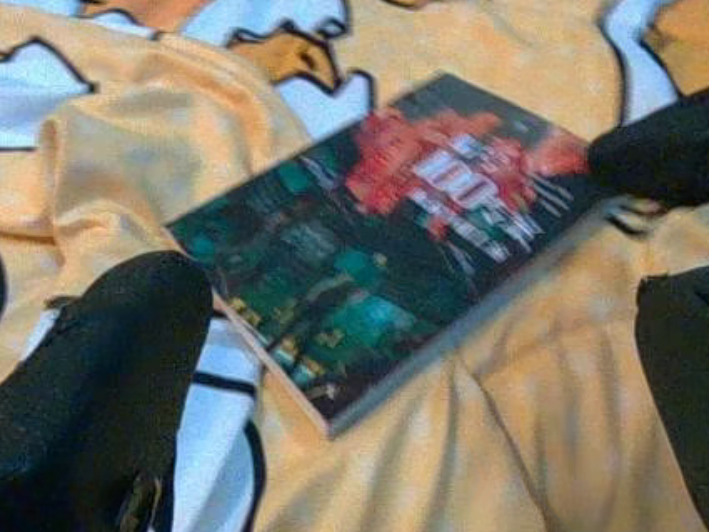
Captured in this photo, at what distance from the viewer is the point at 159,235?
33.7 cm

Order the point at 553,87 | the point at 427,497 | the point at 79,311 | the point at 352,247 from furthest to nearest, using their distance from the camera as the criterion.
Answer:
the point at 553,87 > the point at 352,247 > the point at 427,497 > the point at 79,311

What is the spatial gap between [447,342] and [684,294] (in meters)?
0.21

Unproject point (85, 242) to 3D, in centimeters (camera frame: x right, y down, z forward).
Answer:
(-12.7, -1.1, 32.3)

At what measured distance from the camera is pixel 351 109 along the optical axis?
0.42 meters

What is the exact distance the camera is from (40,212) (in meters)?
0.34

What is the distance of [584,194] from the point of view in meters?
0.34

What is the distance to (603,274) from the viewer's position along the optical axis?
0.32 meters

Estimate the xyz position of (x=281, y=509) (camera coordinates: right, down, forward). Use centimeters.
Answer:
(-2.9, 9.5, 26.9)

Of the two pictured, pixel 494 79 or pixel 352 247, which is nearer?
pixel 352 247

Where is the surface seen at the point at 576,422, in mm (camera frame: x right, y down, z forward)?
(96, 68, 299)

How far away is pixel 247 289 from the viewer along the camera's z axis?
319 mm

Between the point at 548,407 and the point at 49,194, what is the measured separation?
25.6 centimetres

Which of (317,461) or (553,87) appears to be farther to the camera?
(553,87)

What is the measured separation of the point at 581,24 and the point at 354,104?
15.6cm

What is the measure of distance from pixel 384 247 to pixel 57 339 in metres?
0.26

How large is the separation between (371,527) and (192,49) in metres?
0.31

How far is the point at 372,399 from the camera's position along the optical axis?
0.934 feet

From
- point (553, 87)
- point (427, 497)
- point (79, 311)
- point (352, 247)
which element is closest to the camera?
point (79, 311)

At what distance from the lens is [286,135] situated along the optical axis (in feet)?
1.27

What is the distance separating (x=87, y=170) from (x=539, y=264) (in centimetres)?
22.3

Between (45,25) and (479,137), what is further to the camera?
(45,25)

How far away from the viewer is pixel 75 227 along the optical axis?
33.0cm
